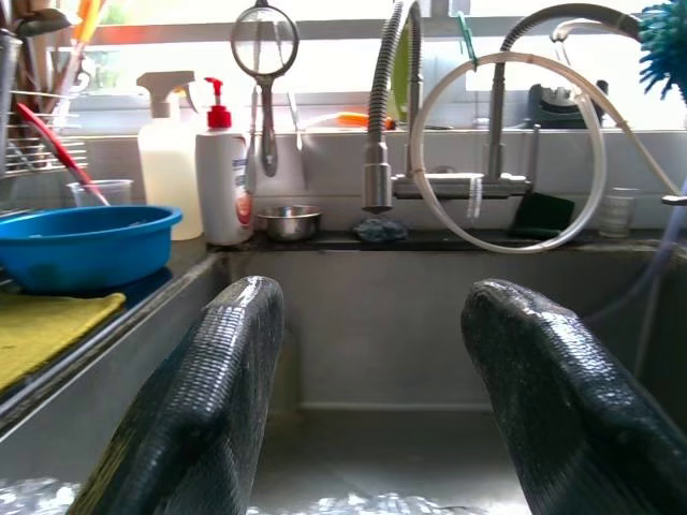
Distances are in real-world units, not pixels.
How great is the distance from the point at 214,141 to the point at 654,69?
43.1 centimetres

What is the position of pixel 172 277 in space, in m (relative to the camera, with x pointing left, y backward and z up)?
(0.169, -0.413, -0.018)

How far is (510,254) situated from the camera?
1.698ft

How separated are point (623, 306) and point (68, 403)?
1.894 ft

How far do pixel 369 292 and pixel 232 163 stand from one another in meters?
0.230

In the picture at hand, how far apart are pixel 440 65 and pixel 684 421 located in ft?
1.620

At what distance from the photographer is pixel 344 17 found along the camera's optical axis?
1.737ft

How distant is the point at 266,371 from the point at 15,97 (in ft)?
1.786

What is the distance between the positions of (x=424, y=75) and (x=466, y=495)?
0.481 m

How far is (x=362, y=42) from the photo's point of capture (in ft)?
1.823

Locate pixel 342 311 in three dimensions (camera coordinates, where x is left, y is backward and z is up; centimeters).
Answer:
(0.6, -55.0, -6.9)

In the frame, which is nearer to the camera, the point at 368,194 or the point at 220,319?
the point at 220,319

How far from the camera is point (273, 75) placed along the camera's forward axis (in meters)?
0.535

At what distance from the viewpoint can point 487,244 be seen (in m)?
0.499

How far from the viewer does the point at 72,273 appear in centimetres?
35.9

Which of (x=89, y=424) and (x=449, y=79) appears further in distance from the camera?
(x=449, y=79)

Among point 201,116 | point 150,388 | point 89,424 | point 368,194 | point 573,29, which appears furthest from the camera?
point 201,116

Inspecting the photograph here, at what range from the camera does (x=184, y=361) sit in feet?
0.205

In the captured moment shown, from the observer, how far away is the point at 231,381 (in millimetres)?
61

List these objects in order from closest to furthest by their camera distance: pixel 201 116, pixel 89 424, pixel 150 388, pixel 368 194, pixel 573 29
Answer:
pixel 150 388, pixel 89 424, pixel 368 194, pixel 573 29, pixel 201 116

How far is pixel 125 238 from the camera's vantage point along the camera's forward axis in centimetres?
36.9

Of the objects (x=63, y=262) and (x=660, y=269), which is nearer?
(x=63, y=262)

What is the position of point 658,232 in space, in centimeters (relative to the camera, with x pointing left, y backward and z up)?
(-39.0, -53.2, 3.3)
